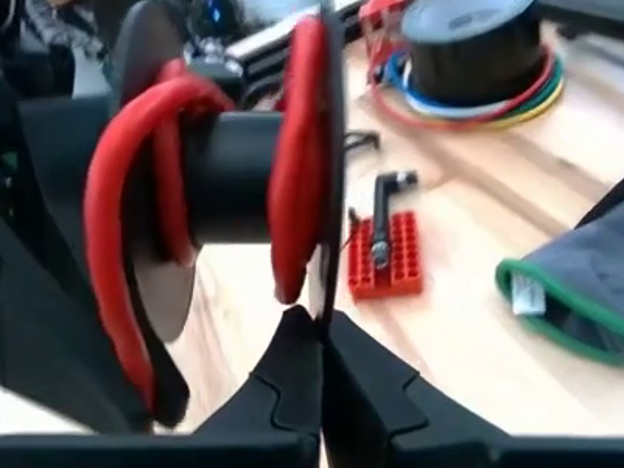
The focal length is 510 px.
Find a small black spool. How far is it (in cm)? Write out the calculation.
Location: (469, 20)
Opposite edges: (410, 49), (538, 32)
Span in the image = √((538 - 410)² + (49 - 32)²) = 129 px
True span ≈ 9.7 cm
Distance = focal length · true span / span in the image = 510 · 9.7 / 129 = 38.3 cm
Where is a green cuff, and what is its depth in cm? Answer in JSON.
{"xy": [511, 268], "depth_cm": 26.4}
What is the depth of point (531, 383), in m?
0.25
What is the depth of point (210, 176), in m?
0.10
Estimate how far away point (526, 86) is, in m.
0.41
